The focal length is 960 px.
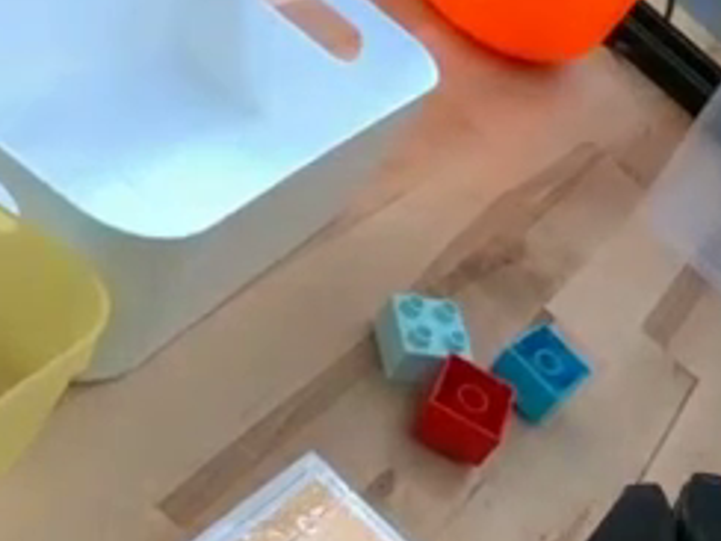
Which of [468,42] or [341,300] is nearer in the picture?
[341,300]

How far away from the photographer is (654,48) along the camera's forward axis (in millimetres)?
723

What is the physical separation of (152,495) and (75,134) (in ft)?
0.538

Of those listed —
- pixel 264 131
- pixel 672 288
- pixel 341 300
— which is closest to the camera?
pixel 341 300

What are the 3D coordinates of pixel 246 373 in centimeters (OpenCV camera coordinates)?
(-4.0, 3.9, 37.0)

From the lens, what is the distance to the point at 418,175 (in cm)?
50.3

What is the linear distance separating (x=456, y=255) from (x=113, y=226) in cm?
22.4

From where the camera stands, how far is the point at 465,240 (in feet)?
1.579

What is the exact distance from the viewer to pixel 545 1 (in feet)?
1.933

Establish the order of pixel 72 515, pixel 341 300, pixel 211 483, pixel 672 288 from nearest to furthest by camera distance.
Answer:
1. pixel 72 515
2. pixel 211 483
3. pixel 341 300
4. pixel 672 288

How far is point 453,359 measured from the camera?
0.383 m

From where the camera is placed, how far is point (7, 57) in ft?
1.330

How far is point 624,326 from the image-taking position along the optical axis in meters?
0.490

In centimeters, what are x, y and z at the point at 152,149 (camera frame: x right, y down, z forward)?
(-8.3, -4.9, 43.1)

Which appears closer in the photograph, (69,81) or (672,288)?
(69,81)

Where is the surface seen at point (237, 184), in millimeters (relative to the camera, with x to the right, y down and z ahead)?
(-50, -36, 437)

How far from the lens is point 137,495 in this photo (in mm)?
318

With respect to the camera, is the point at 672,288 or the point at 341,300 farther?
the point at 672,288

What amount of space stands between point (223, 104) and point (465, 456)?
0.202m

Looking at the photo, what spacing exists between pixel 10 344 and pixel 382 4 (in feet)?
1.189

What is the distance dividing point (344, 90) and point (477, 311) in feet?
0.379

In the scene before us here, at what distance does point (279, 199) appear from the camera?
1.116 ft
